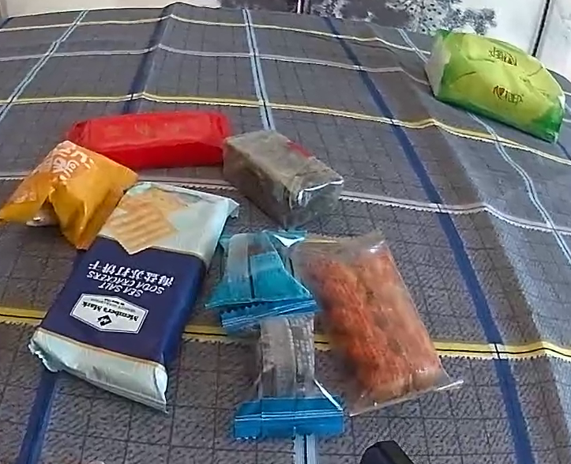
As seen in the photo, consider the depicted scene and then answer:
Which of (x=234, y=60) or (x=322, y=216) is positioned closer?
(x=322, y=216)

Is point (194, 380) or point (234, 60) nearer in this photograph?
point (194, 380)

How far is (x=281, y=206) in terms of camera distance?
25.9cm

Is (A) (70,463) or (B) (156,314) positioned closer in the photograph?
(A) (70,463)

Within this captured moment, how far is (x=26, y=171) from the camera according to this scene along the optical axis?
0.277m

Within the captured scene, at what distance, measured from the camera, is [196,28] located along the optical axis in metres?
0.512

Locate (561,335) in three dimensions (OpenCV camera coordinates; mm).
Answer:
(162, 50, 243)

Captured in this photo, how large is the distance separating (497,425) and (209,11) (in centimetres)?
55.2

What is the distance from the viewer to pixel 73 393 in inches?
6.78

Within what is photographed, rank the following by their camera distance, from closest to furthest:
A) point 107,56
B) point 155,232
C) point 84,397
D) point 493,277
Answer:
point 84,397
point 155,232
point 493,277
point 107,56

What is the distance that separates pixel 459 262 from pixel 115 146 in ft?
0.710

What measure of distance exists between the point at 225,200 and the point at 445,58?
0.297 metres

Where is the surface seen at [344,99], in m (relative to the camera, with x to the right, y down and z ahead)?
(0.055, -0.113, 0.410)

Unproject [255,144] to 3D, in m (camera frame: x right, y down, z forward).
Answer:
(-0.016, -0.050, 0.278)

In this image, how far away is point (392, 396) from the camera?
0.594 feet

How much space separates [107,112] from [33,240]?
14.7 centimetres

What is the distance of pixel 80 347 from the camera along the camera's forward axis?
0.172 meters

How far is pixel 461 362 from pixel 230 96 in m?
0.267

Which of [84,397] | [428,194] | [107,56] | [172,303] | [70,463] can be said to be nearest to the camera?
[70,463]

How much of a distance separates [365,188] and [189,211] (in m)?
0.123

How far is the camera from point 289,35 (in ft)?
1.724

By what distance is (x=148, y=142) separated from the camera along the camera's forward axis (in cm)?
29.0

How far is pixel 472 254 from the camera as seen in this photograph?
279 millimetres
